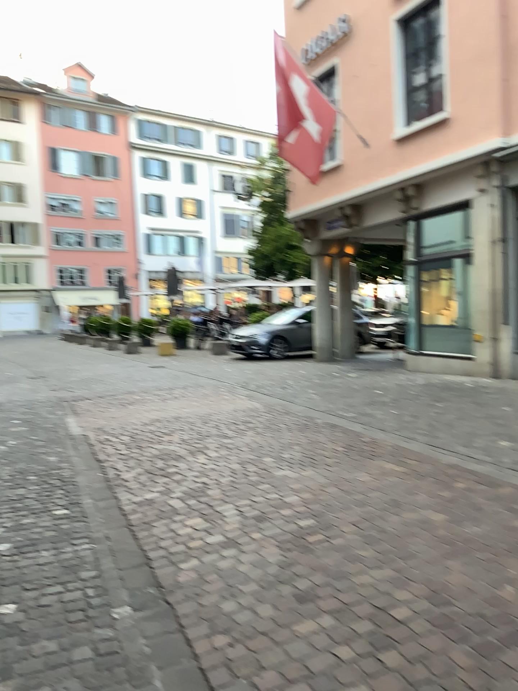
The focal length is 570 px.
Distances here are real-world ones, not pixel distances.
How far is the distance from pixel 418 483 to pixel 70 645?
2620 mm

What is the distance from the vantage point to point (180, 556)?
314 cm

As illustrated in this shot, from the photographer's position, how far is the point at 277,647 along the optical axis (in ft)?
7.29

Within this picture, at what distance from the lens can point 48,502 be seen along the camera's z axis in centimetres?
419

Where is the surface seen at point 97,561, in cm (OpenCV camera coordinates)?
(-88, 122, 315)

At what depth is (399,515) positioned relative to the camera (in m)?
3.48

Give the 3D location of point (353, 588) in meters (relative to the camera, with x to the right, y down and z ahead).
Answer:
(0.44, 1.14, 2.62)

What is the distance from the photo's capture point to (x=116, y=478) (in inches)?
186

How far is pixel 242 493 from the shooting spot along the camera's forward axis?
161 inches

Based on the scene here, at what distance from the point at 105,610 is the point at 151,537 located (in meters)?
0.83

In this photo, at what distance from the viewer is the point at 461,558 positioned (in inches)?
112

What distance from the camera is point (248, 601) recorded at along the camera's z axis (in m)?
2.58

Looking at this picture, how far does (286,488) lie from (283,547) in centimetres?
102

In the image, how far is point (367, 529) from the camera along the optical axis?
10.8 feet

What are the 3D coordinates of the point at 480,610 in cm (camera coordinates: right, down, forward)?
(92, 113, 238)
